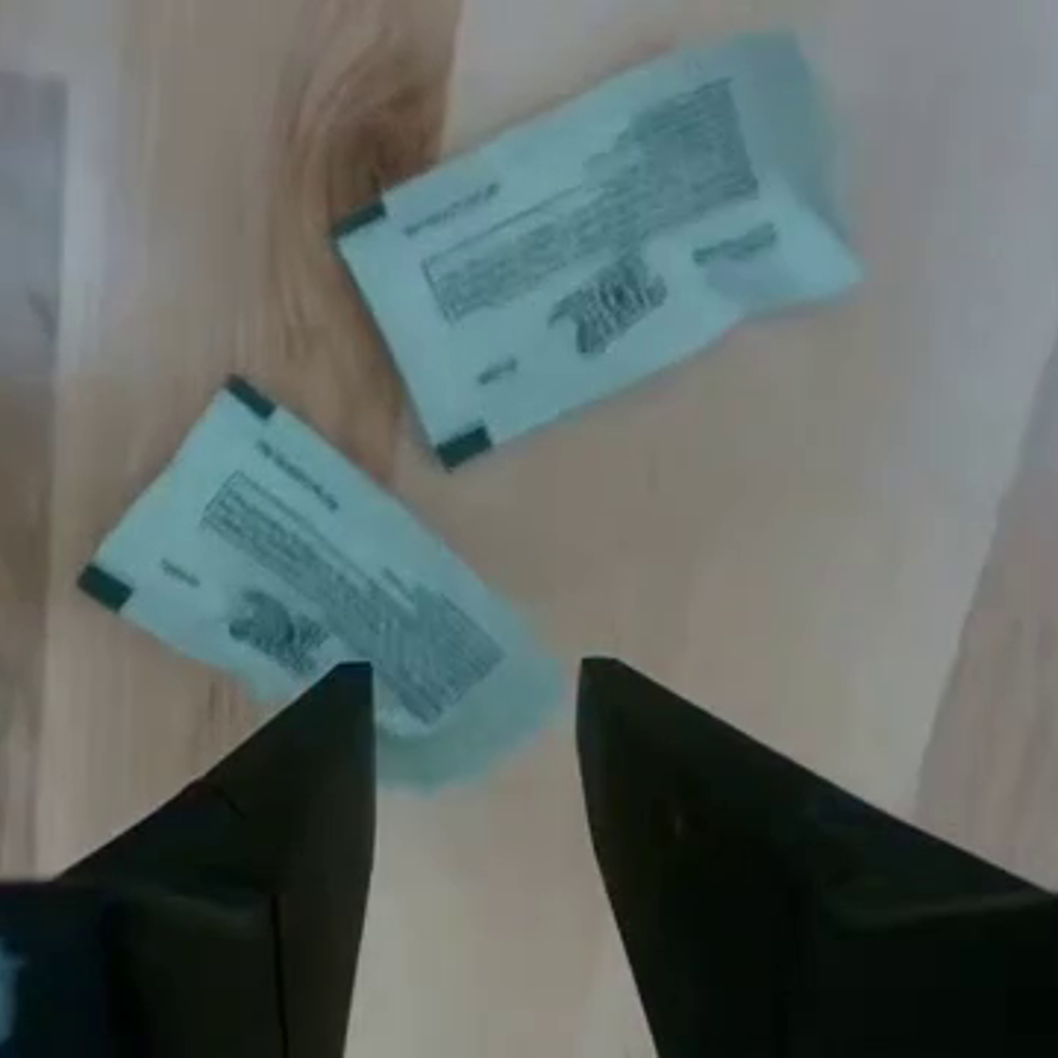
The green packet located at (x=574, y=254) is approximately 3.3 cm in width.
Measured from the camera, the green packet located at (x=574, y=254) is 11.2 cm away.
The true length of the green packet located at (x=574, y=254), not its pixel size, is 5.9 cm.
